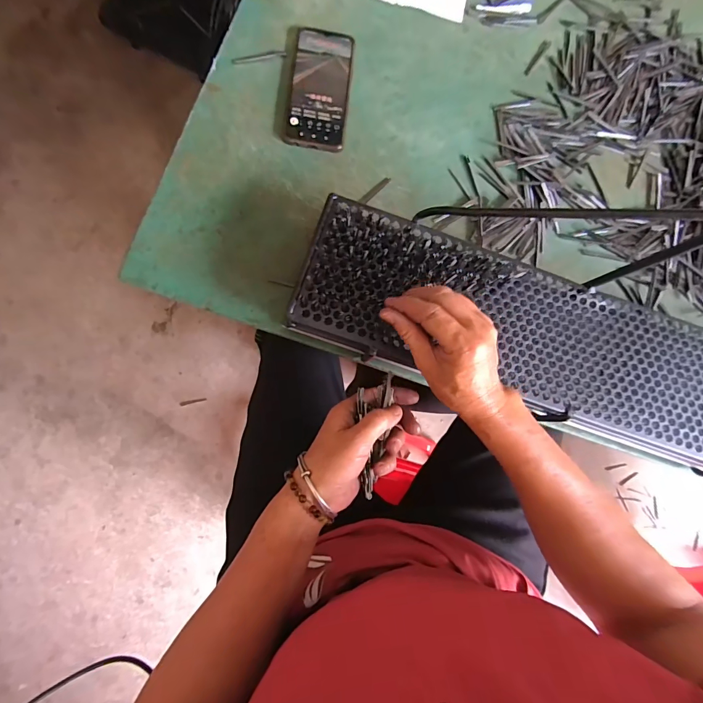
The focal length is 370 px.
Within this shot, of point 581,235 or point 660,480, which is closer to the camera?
point 581,235

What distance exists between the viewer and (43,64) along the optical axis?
3.719 feet

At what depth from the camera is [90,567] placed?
931 mm

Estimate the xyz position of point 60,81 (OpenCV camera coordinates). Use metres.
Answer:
(-0.878, -0.814, 1.116)

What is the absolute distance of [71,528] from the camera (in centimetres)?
93.6

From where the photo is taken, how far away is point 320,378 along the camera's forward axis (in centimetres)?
52.0

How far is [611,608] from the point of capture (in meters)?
0.297

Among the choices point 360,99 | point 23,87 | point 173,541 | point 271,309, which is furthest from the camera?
point 23,87

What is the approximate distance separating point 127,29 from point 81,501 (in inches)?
52.90

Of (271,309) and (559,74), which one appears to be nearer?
(271,309)

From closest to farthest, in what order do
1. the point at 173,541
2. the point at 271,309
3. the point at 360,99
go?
the point at 271,309, the point at 360,99, the point at 173,541

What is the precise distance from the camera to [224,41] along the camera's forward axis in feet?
1.550

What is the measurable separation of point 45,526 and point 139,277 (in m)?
0.907

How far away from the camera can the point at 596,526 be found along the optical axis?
29.3 centimetres

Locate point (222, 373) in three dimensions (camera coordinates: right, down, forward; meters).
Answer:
(-0.342, 0.058, 0.983)

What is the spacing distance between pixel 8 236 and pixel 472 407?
4.340 feet

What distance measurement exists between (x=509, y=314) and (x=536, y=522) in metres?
0.199

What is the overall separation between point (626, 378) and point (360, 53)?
520 millimetres

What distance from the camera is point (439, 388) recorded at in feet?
1.014

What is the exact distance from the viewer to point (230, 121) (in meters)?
0.457

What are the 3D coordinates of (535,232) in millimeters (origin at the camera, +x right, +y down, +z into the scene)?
(239, -154, 480)

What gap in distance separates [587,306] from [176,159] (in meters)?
0.501

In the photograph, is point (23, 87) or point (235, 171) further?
point (23, 87)
